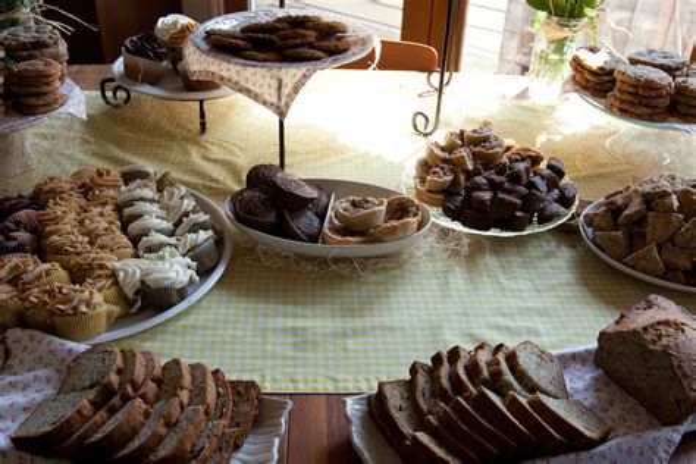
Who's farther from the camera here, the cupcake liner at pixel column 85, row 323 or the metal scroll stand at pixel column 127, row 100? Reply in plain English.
I think the metal scroll stand.

